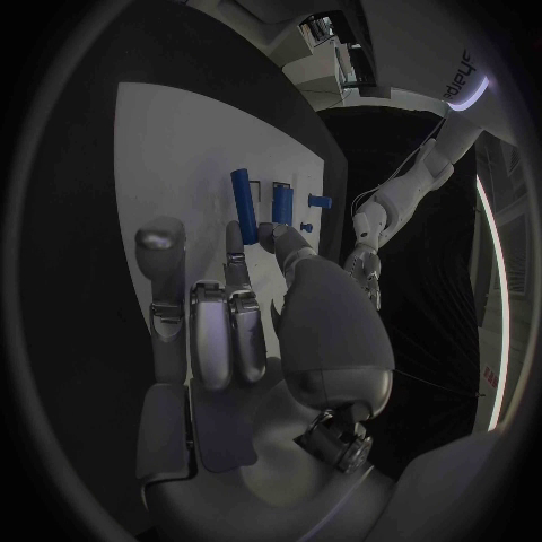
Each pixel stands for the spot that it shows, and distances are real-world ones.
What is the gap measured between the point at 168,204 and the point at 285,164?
16.9 cm

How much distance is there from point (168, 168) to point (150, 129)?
2.9 cm

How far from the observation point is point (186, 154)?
99mm

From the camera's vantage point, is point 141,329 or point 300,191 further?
point 300,191

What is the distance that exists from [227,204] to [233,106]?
8.6 cm

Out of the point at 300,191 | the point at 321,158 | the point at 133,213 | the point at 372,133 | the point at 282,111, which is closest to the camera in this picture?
the point at 133,213

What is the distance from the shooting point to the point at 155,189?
87 millimetres

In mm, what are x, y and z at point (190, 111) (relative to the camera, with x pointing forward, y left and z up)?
(90, 64, 106)

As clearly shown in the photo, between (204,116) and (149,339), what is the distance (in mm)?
165

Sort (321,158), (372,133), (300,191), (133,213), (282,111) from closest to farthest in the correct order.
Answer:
1. (133,213)
2. (282,111)
3. (300,191)
4. (321,158)
5. (372,133)

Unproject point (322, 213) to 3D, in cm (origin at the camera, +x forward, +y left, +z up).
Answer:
(37.4, -14.5, 11.9)

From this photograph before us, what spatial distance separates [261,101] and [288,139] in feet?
0.225

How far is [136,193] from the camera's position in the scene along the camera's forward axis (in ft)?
0.251

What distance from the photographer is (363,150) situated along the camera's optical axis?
0.885 meters

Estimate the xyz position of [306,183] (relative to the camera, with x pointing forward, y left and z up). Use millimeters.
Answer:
(263, -74, 131)

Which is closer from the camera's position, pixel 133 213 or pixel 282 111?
pixel 133 213

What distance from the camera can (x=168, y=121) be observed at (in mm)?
80

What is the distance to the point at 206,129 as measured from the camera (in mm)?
106

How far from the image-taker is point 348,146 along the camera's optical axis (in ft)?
3.143

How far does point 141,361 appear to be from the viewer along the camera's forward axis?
3.91 inches

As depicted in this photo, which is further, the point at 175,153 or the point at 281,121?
the point at 281,121

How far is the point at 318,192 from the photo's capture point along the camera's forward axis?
320mm

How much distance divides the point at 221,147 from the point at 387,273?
1.036 metres
